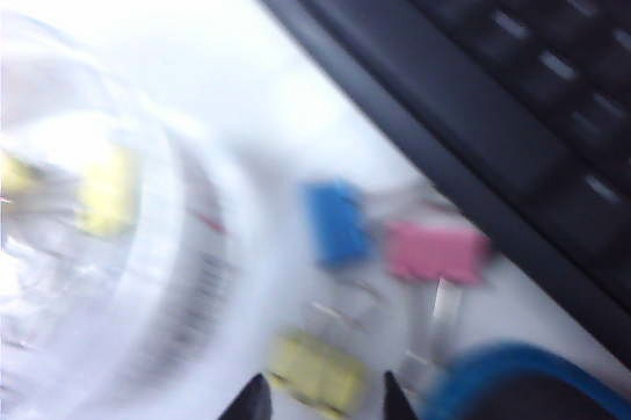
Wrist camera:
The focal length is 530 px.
**Would 'it's to the right of the pink clip at pixel [437, 252]' be a correct hint for locating the blue clip at pixel [338, 224] in this photo?**
No

**Would pulling the pink clip at pixel [437, 252] toward the blue clip at pixel [338, 224] mean dragging it to the left in the image?**
Yes

